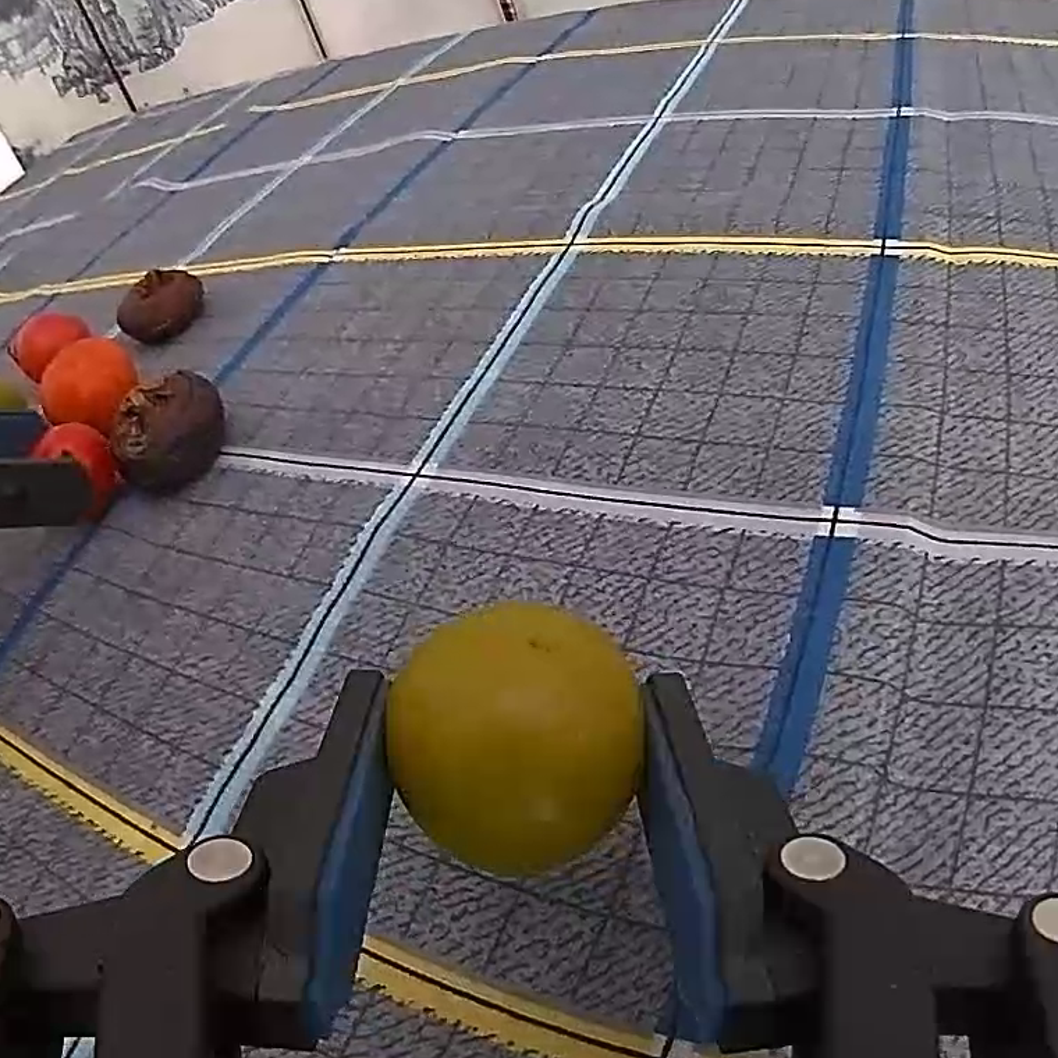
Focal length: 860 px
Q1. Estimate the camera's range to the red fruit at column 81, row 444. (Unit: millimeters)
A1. Depth: 242 millimeters.

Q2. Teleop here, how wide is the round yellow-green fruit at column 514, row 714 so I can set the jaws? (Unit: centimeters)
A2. Maybe 3.1 centimeters.

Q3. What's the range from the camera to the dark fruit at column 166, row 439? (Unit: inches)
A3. Around 9.4 inches.

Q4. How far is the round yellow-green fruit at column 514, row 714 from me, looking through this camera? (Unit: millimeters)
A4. Roughly 96 millimeters from the viewpoint.

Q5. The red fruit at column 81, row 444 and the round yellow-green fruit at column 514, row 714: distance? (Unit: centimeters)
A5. 20.1 centimeters or so.

